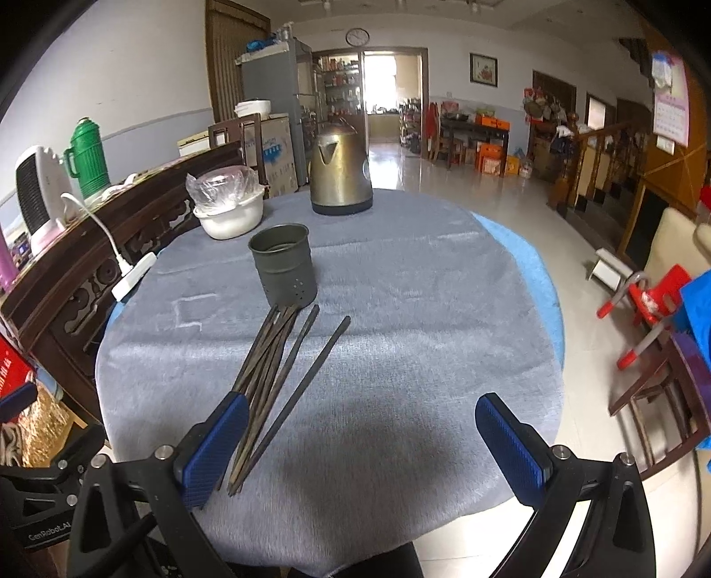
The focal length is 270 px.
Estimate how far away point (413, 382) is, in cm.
28.2
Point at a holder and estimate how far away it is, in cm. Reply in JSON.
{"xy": [284, 266], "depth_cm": 33.2}
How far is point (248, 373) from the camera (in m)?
0.291
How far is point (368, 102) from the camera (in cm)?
355.9
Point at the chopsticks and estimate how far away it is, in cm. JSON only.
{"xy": [284, 378], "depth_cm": 28.9}
